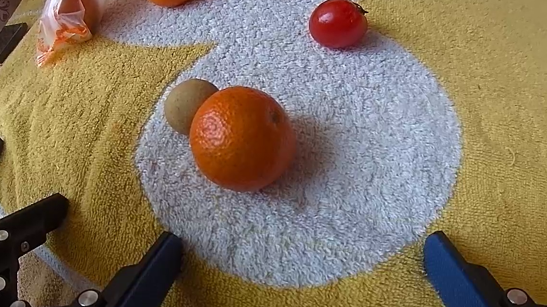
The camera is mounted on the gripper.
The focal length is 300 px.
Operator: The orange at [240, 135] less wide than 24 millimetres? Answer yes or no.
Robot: No.
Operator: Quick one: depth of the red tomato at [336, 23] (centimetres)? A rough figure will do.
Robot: That's 13 centimetres.
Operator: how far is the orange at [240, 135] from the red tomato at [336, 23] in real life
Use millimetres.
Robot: Roughly 80 millimetres.
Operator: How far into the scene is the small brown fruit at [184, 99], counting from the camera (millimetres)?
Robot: Around 117 millimetres.
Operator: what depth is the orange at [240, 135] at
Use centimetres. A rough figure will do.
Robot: Roughly 10 centimetres from the viewpoint.
